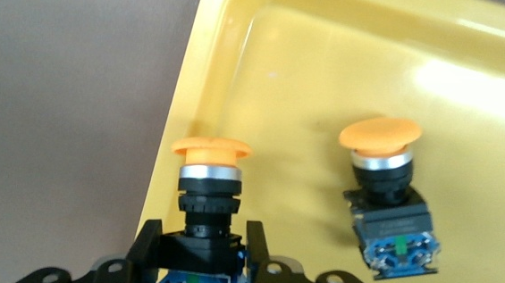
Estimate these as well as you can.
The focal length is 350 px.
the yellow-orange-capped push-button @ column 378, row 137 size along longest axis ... 0.04 m
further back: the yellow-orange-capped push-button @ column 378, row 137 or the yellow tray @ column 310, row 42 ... The yellow tray
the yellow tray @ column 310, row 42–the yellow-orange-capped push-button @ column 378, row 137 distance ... 0.06 m
